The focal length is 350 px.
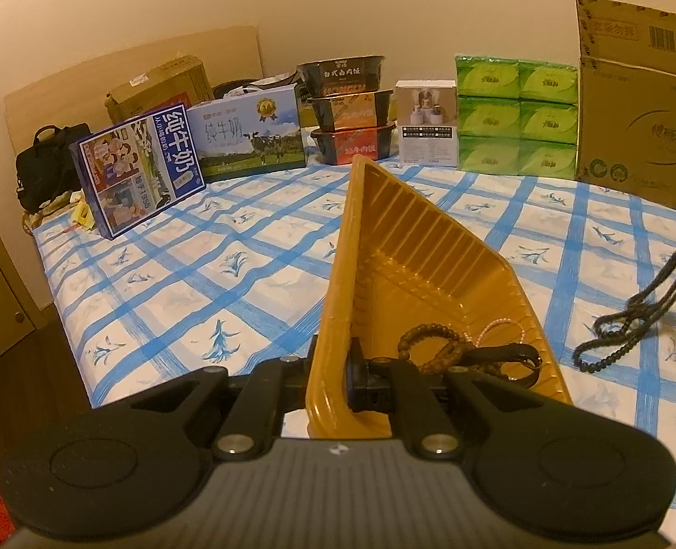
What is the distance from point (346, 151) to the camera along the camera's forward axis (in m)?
0.79

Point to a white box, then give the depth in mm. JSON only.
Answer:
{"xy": [425, 124], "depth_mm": 682}

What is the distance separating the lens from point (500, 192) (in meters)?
0.58

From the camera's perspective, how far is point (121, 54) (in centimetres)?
105.4

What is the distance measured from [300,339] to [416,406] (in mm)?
278

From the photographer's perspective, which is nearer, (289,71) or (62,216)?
(62,216)

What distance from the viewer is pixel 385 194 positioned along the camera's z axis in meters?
0.32

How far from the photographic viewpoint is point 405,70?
124.8 centimetres

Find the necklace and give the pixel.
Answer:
[638, 318]

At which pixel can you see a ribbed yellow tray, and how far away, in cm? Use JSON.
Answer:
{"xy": [422, 252], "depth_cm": 34.1}

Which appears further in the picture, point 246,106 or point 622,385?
point 246,106

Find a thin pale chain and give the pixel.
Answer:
[502, 325]

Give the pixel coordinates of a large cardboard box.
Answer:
(652, 117)

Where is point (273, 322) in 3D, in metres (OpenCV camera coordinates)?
(-0.069, 0.052, 0.369)

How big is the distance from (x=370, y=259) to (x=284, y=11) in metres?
1.68

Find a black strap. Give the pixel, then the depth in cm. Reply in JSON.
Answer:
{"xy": [507, 355], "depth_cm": 24.7}

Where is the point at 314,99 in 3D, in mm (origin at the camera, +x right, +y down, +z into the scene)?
(-54, -402, 732)

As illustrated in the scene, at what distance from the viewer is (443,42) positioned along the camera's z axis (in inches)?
42.75

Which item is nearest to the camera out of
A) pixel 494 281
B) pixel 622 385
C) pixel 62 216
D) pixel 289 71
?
pixel 622 385

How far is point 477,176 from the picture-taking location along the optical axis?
2.125 feet

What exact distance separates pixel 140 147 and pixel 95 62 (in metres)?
0.91

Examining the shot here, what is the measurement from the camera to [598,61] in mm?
423

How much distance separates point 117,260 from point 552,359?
655 mm
